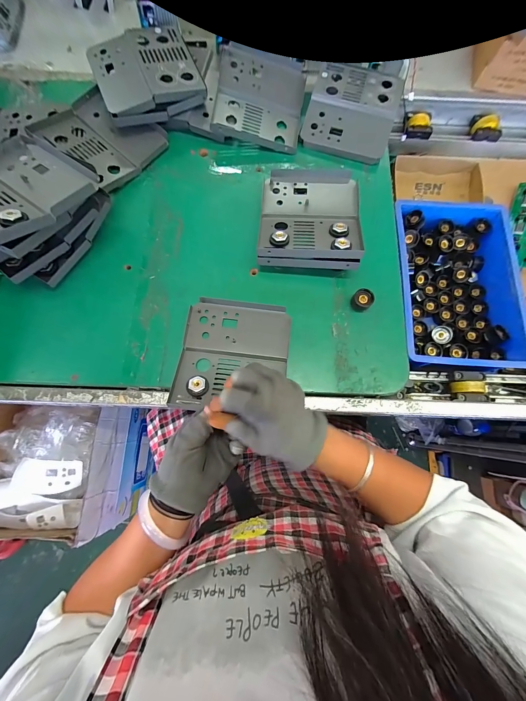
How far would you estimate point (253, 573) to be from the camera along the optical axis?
24.4cm

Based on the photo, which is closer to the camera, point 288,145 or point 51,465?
point 288,145

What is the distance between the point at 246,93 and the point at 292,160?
0.151 m

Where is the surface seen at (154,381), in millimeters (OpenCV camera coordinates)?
(-161, 46, 421)

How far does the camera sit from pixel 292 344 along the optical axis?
436 millimetres

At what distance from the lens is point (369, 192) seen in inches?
20.12

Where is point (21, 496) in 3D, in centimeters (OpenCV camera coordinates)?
(-55.2, 33.2, 64.8)

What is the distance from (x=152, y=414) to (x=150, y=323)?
0.695 feet

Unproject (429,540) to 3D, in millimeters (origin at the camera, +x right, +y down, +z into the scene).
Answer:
(155, 178, 265)

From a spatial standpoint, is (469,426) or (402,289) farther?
(469,426)

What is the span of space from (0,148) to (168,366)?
399 millimetres

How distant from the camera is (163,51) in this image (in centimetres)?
50.0

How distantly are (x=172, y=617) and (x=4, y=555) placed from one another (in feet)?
3.900

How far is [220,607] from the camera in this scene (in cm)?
22.0

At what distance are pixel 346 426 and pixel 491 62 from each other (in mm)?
766

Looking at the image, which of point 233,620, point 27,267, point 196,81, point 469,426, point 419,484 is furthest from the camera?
point 469,426

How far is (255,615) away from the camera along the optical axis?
219 mm

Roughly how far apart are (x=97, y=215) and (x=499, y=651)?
611 mm

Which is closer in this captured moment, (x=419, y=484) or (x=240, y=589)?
(x=240, y=589)

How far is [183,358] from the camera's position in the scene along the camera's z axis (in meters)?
0.424

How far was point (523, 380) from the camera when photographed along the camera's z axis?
0.488 metres

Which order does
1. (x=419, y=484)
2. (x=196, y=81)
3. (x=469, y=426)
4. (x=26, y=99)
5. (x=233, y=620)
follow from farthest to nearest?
(x=469, y=426) > (x=26, y=99) > (x=196, y=81) > (x=419, y=484) > (x=233, y=620)

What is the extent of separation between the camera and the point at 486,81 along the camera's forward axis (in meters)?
0.565
